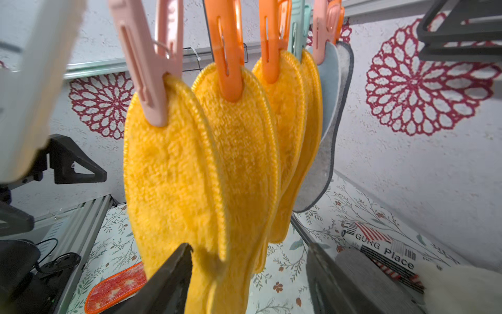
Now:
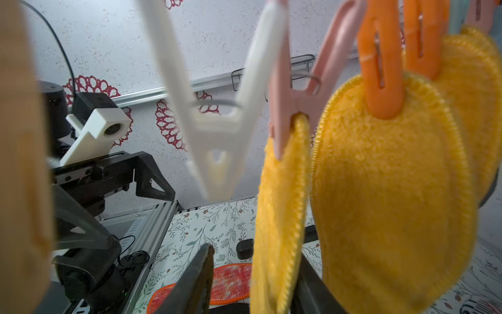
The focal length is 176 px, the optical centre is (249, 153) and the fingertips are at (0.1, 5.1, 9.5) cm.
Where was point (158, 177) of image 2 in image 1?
[82, 159]
